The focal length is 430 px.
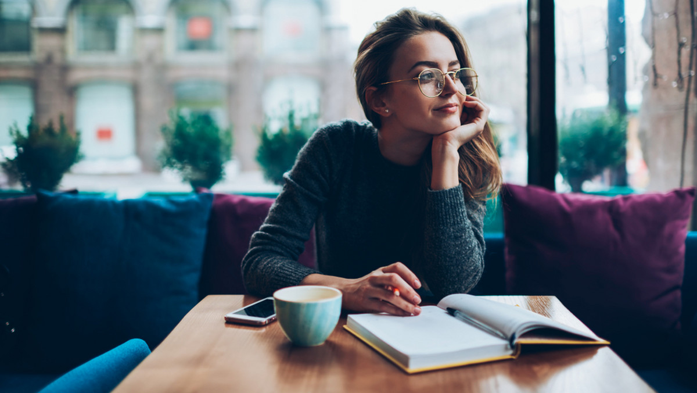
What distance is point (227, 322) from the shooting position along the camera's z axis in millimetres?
812

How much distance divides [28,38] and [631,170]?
153 inches

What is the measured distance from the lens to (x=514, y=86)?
2.52 meters

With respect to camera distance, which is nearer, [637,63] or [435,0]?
[637,63]

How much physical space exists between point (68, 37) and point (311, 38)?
1.77 metres

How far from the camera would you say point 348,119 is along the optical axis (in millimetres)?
1457

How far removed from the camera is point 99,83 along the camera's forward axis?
3.29 metres

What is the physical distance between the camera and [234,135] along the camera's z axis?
2.57 meters

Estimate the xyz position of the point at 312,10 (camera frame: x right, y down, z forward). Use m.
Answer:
(-0.25, -1.32, 3.07)

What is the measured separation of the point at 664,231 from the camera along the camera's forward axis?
1422mm

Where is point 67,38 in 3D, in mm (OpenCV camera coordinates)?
(-2046, -1146, 3137)

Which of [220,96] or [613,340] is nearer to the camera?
[613,340]

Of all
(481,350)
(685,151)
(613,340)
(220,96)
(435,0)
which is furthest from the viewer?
(220,96)

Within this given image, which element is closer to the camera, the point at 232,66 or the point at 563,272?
the point at 563,272

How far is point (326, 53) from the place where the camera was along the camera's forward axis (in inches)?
120

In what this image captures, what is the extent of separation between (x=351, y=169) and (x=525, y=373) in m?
0.84

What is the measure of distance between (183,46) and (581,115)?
9.19 feet

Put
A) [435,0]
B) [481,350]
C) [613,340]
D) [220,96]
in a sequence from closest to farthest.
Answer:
[481,350] → [613,340] → [435,0] → [220,96]

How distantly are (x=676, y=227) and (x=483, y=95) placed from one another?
30.4 inches

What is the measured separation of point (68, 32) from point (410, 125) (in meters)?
3.08

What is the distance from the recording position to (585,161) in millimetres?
2268

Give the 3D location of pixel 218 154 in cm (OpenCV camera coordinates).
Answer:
(-73, -23, 243)

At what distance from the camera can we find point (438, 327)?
72 centimetres
